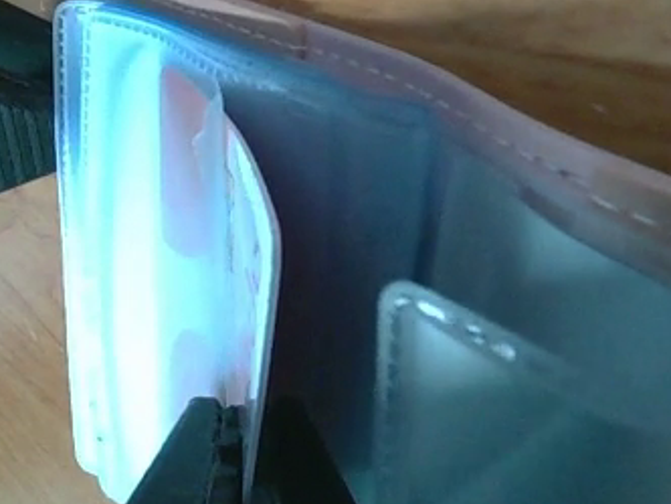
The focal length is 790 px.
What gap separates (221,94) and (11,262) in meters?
0.124

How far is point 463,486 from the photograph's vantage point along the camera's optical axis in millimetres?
87

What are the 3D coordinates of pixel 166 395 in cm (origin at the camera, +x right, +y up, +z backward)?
(-2.9, -2.4, -13.5)

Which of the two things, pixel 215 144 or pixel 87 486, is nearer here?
pixel 215 144

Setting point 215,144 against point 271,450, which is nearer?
point 271,450

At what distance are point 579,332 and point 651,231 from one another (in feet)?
0.037

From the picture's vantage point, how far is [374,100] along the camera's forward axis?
0.083 m

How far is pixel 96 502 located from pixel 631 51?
175mm

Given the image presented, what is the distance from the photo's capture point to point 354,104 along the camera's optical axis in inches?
3.35

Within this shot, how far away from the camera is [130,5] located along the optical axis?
4.60 inches

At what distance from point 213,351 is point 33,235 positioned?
3.45 inches

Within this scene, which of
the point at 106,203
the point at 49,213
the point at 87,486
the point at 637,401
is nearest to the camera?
the point at 637,401

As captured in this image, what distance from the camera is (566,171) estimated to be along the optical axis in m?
0.071

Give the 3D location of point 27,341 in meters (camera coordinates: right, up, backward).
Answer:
(-0.082, -0.024, -0.208)

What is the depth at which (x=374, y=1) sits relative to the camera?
8.3cm

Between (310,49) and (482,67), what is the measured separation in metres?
0.023

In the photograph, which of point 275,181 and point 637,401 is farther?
point 275,181

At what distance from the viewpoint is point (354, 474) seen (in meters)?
0.099

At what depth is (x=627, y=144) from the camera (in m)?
0.068

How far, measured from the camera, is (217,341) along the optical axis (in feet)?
0.377

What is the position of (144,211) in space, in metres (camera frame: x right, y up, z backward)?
(-0.030, 0.006, -0.124)

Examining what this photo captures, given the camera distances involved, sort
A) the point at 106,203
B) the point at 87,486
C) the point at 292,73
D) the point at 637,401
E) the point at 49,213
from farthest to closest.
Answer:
the point at 87,486 → the point at 49,213 → the point at 106,203 → the point at 292,73 → the point at 637,401
